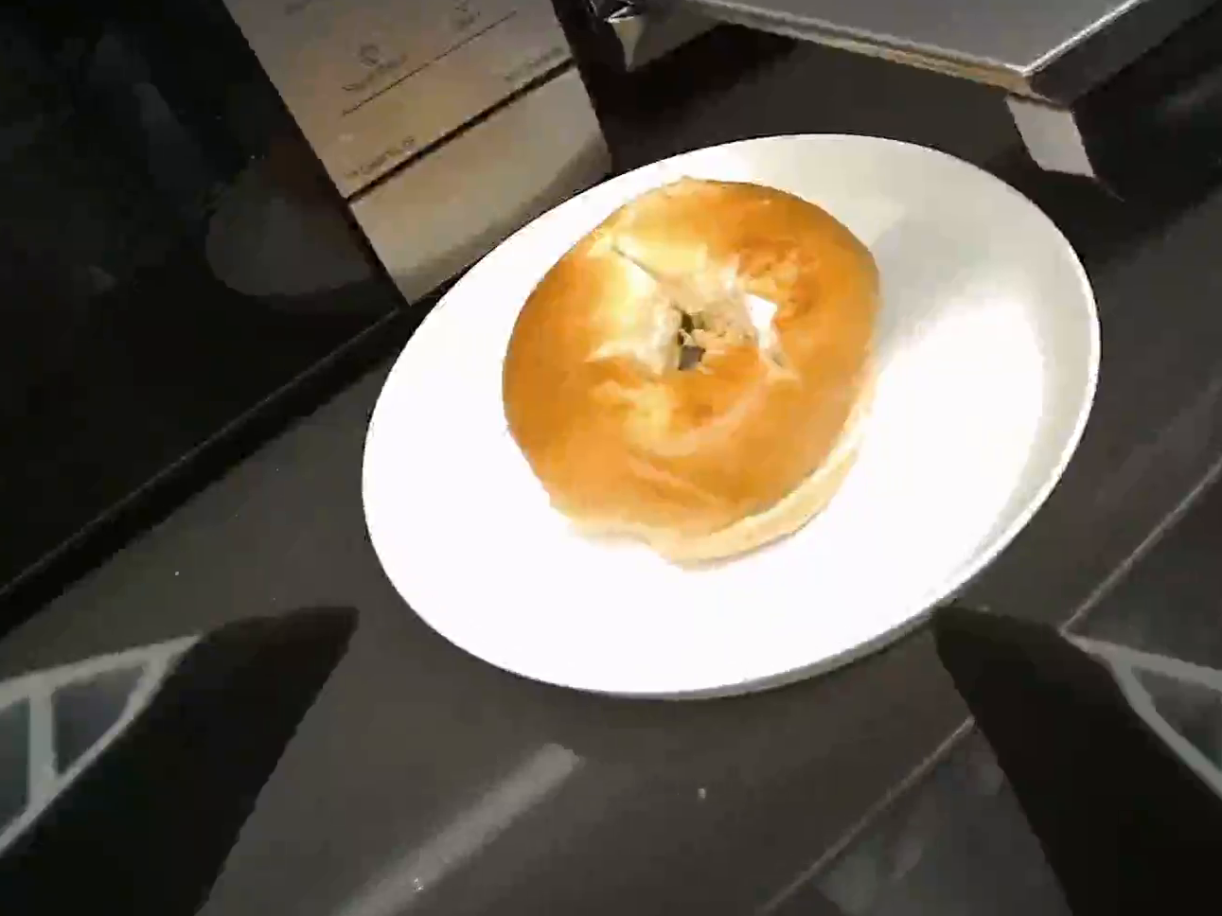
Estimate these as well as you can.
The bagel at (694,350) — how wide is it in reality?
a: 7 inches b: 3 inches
b: 3 inches
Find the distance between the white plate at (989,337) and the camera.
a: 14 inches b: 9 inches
b: 9 inches
